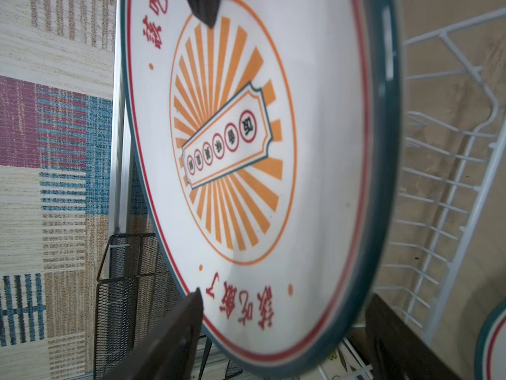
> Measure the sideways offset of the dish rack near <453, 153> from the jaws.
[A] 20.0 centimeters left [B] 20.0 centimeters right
B
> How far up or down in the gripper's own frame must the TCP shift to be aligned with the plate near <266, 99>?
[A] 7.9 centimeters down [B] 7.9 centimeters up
B
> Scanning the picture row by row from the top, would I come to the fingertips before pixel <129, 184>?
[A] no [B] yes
A
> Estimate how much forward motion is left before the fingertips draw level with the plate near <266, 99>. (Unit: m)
0.019 meters
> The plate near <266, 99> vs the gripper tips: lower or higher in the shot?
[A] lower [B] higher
B
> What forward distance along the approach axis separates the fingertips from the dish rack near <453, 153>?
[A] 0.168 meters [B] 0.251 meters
A
